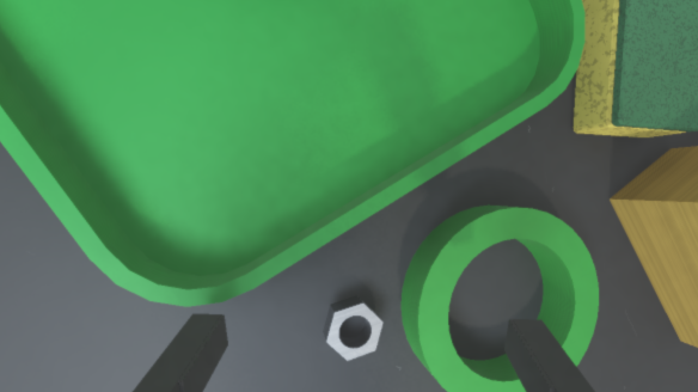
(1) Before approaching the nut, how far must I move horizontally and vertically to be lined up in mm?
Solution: 4mm to the left, then 34mm down
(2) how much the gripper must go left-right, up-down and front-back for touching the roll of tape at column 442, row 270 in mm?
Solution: 37mm to the right, then 5mm up, then 41mm forward
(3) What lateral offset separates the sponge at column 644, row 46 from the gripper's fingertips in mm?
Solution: 143mm to the right
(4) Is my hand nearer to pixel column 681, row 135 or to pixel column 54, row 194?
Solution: pixel column 54, row 194
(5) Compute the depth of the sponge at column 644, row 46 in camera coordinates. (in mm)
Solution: 187mm
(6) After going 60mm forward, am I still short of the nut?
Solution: no
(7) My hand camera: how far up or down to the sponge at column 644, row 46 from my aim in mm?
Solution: 110mm up
